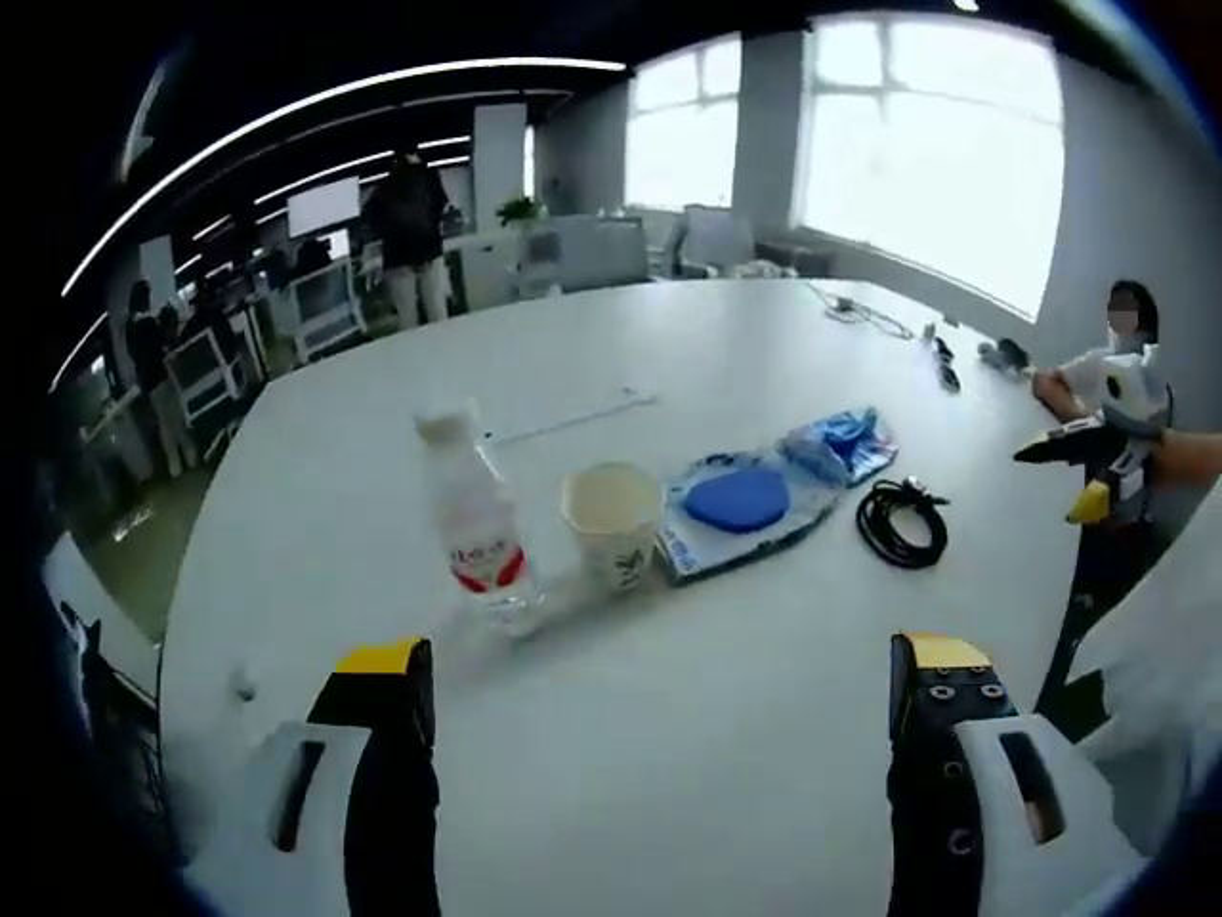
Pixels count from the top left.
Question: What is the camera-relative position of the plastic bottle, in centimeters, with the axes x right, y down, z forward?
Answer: (-8.9, 1.0, 18.4)

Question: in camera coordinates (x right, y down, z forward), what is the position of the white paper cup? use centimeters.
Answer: (-3.1, 2.2, 29.3)

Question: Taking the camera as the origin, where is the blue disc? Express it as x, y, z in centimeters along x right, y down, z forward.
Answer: (8.8, 2.8, 36.9)

